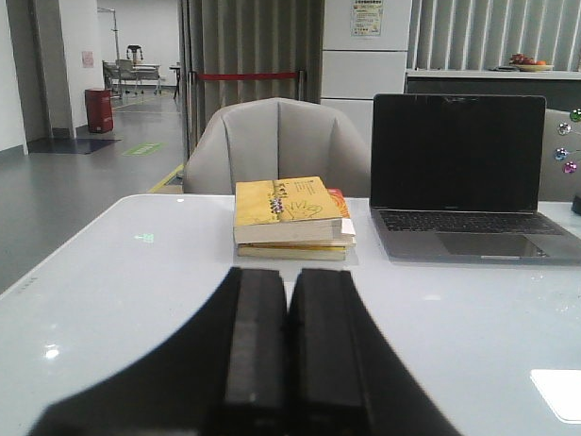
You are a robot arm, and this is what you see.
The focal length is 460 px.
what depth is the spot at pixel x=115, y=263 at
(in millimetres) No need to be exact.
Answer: ~640 millimeters
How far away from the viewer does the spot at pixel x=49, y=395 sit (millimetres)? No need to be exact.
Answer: ~397 millimeters
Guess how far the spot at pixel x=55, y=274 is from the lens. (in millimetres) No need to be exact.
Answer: ~612 millimeters
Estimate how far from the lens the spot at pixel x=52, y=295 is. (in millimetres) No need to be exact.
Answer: ~557 millimeters
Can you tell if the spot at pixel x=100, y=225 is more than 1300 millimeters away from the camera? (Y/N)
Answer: N
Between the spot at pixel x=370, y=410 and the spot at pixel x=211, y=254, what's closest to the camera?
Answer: the spot at pixel x=370, y=410
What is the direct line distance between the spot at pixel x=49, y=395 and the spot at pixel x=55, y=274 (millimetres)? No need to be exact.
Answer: ~251 millimeters
